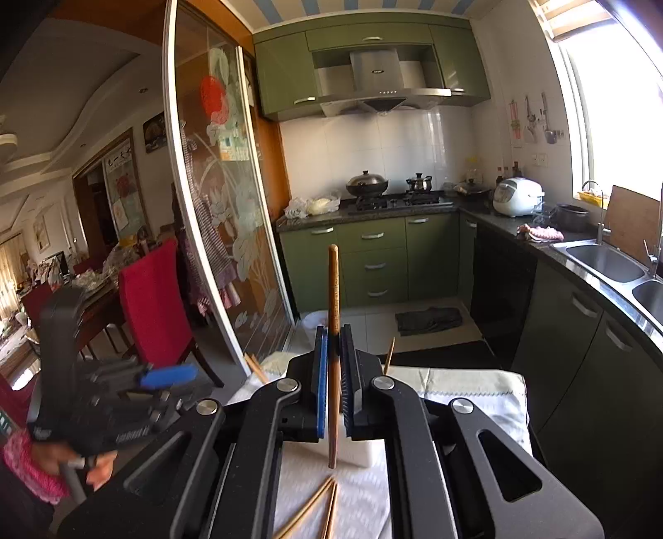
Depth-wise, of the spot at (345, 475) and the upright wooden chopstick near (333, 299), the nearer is the upright wooden chopstick near (333, 299).
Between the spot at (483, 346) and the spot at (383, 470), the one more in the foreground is the spot at (383, 470).
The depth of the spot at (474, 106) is 161.0 centimeters.
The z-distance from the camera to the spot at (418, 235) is 167.4 centimeters.
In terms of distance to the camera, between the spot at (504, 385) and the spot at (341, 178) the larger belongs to the spot at (341, 178).
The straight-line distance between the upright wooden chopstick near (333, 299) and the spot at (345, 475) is 34.9 centimeters.
